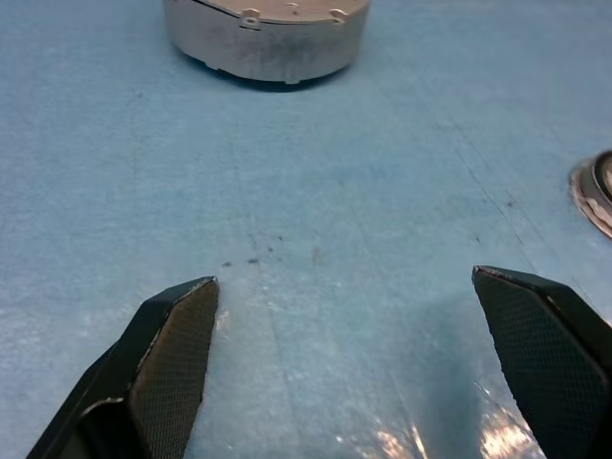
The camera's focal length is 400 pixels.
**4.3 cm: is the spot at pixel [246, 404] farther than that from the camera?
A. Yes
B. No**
A

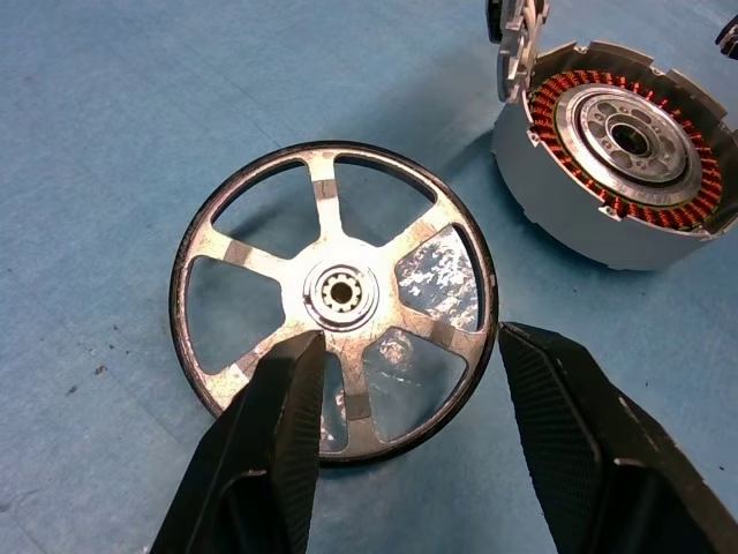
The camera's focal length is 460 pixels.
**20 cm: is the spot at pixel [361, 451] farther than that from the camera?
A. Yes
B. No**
B

